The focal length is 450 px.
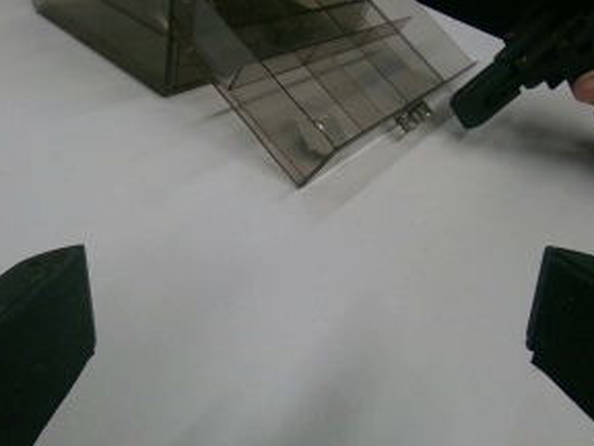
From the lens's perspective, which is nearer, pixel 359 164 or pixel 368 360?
pixel 368 360

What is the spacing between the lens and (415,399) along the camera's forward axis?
0.526 feet

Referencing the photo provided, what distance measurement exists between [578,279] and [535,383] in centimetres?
12.4

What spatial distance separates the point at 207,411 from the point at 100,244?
0.258 ft

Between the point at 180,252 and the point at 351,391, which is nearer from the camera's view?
the point at 351,391

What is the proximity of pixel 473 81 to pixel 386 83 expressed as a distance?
0.07 m

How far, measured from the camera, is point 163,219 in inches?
7.46

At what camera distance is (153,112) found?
246mm

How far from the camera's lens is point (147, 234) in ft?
0.59

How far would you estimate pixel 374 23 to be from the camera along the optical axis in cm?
40.4

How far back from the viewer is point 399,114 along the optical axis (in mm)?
293

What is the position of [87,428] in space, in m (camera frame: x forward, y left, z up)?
(0.123, 0.060, -0.059)

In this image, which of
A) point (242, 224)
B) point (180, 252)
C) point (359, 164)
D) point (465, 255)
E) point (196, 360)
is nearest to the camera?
point (196, 360)

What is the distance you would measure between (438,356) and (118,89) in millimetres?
219

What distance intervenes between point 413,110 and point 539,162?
103 mm

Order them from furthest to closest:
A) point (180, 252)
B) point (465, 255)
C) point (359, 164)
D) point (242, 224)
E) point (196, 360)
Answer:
point (359, 164), point (465, 255), point (242, 224), point (180, 252), point (196, 360)

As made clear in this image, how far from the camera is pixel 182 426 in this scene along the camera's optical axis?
131mm

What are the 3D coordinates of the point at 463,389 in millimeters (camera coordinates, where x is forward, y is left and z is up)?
(169, -62, -62)

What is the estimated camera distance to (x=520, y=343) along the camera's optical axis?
195 mm

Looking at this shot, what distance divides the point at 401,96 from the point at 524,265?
0.555 feet

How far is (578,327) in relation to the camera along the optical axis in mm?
79

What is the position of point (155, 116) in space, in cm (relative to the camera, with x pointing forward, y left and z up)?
(24.4, 7.9, 5.9)

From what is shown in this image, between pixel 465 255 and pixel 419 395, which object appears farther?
pixel 465 255
